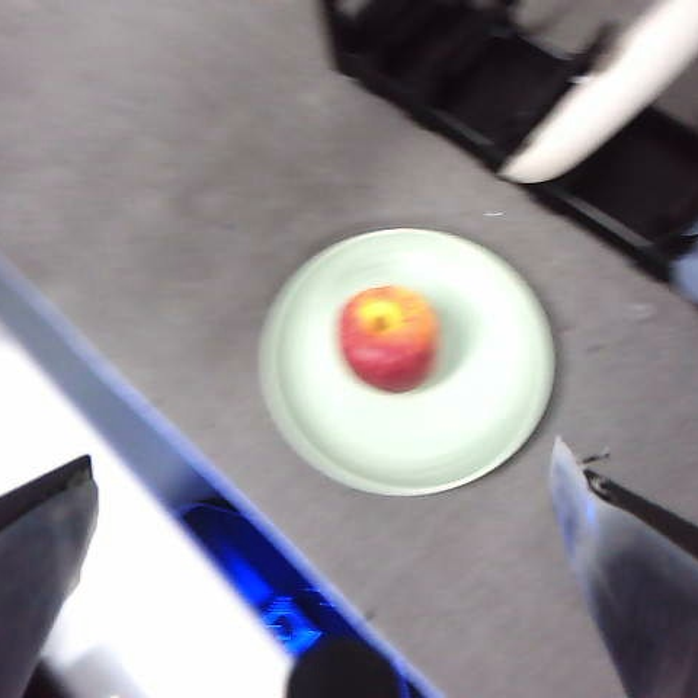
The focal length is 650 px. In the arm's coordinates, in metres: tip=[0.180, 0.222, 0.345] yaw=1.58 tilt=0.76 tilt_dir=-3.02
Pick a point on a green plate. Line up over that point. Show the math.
Green plate: at (434, 436)
Spot straight below the gripper: (378, 572)
Offset right in the picture ≈ 0.041 m
Offset up in the picture ≈ 0.091 m
Picture right, in the arm's axes = (cos(yaw), sin(yaw)) = (cos(1.58), sin(1.58)) = (-0.009, 1.000)
Picture up, in the arm's axes = (-sin(yaw), cos(yaw)) = (-1.000, -0.009)
Move = offset right × picture right + offset up × picture up = 0.041 × (-0.009, 1.000) + 0.091 × (-1.000, -0.009) = (-0.091, 0.040) m
New position = tip + move = (0.180, 0.222) + (-0.091, 0.040) = (0.089, 0.262) m
Length of the move = √((-0.091)² + 0.040²) = 0.099 m
Lined up already (within 0.02 m)? 0.099 ≥ 0.02, so no
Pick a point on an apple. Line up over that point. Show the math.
Apple: at (388, 326)
Spot straight below the gripper: (378, 572)
Offset right in the picture ≈ 0.011 m
Offset up in the picture ≈ 0.148 m
Picture right, in the arm's axes = (cos(yaw), sin(yaw)) = (cos(1.58), sin(1.58)) = (-0.009, 1.000)
Picture up, in the arm's axes = (-sin(yaw), cos(yaw)) = (-1.000, -0.009)
Move = offset right × picture right + offset up × picture up = 0.011 × (-0.009, 1.000) + 0.148 × (-1.000, -0.009) = (-0.148, 0.010) m
New position = tip + move = (0.180, 0.222) + (-0.148, 0.010) = (0.032, 0.232) m
Length of the move = √((-0.148)² + 0.010²) = 0.148 m
Lined up already (within 0.02 m)? 0.148 ≥ 0.02, so no
